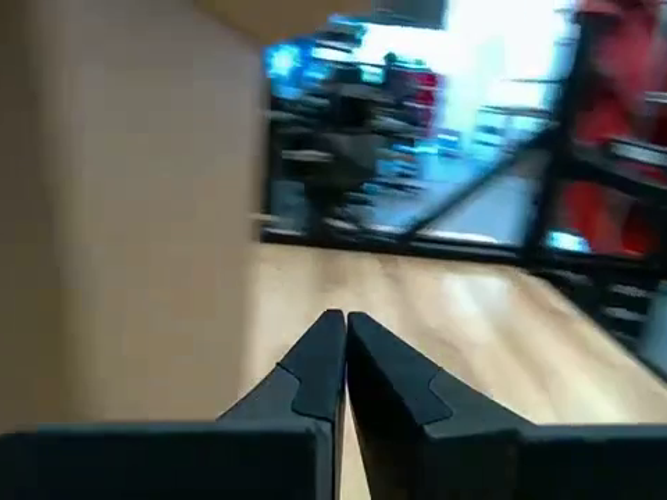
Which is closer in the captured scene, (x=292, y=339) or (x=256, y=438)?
(x=256, y=438)

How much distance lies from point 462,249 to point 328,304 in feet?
1.015

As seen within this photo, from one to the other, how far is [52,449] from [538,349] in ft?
1.707

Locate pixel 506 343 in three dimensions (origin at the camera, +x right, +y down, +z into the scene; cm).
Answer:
(18.4, 10.0, 48.9)

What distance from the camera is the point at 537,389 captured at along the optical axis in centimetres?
41.3

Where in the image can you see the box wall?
(56, 209)

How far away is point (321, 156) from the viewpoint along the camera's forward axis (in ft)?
1.903

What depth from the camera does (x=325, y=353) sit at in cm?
8.0

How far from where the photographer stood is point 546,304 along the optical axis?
59.8cm

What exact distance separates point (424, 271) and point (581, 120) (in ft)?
0.977

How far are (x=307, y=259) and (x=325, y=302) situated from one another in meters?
0.144

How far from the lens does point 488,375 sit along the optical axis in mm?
426

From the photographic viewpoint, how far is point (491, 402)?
0.066 m

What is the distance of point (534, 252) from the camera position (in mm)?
734

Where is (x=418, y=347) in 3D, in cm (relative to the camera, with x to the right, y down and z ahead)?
(8.6, 10.0, 46.1)

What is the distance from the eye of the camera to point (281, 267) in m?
0.627

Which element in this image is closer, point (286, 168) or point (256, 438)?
point (256, 438)

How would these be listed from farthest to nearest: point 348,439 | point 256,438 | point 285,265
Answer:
1. point 285,265
2. point 348,439
3. point 256,438
